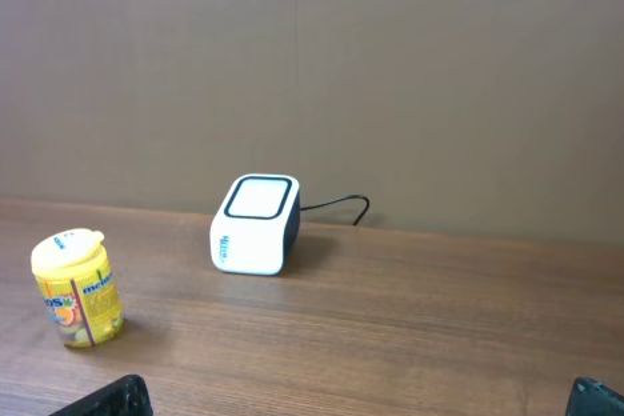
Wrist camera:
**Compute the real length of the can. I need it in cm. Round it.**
around 11 centimetres

